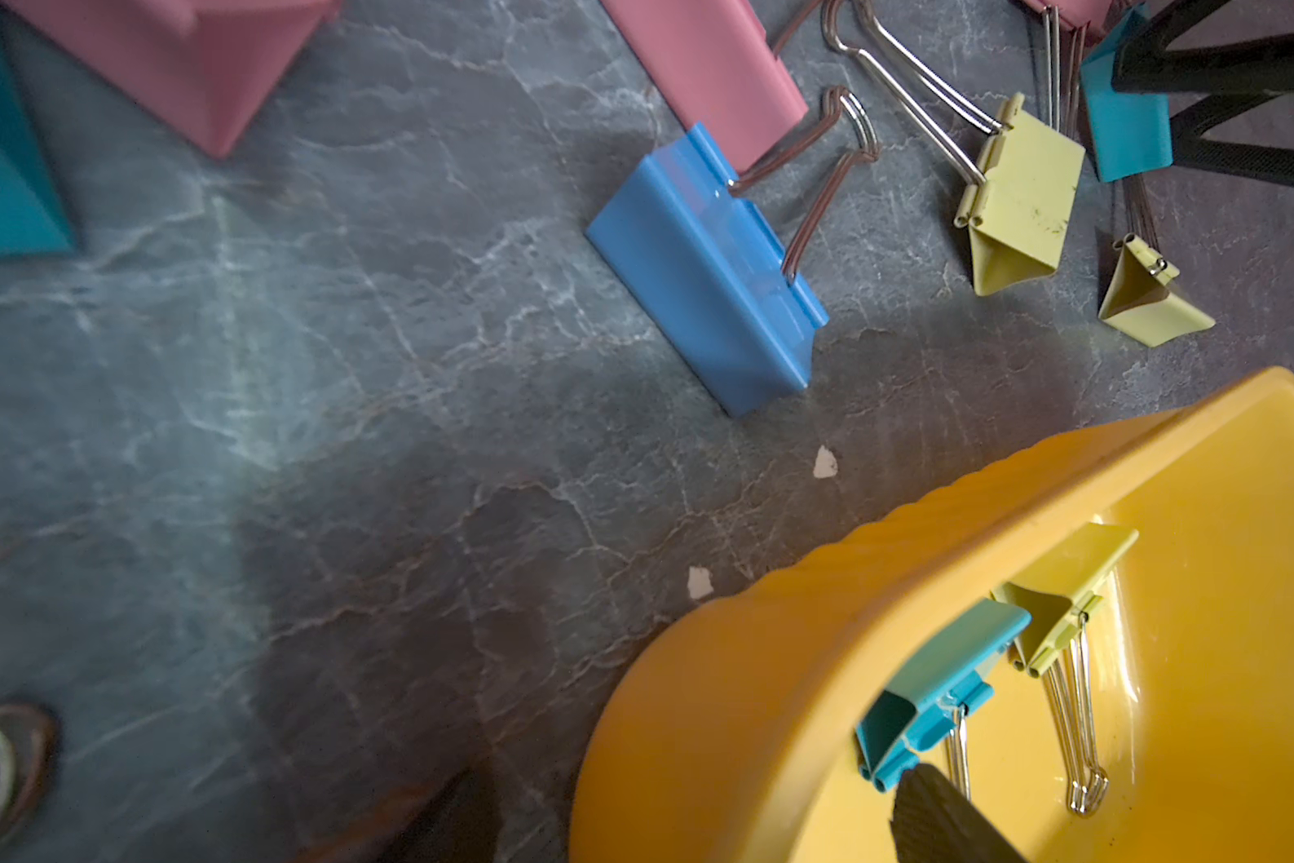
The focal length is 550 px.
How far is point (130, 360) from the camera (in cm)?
7.8
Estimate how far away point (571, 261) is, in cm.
11.4
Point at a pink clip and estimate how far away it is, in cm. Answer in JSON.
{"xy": [698, 40], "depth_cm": 11.9}
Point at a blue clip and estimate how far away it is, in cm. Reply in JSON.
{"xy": [938, 685], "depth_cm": 12.8}
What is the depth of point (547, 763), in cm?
10.5
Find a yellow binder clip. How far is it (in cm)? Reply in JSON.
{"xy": [1144, 308], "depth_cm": 23.2}
